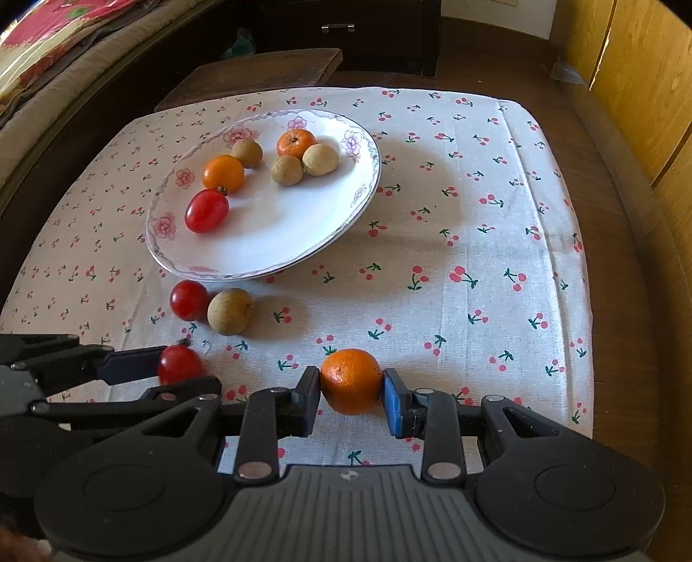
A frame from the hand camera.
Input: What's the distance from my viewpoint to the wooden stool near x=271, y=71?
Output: approximately 37.9 centimeters
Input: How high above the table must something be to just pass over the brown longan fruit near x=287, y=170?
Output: approximately 2.7 centimeters
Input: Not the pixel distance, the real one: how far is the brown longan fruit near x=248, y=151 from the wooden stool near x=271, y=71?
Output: approximately 25.2 centimeters
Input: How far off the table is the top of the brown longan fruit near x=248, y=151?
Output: approximately 2.9 centimeters
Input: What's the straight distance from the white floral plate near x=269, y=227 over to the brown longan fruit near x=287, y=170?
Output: approximately 4.7 centimeters
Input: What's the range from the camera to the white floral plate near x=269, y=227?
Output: approximately 23.1 centimeters
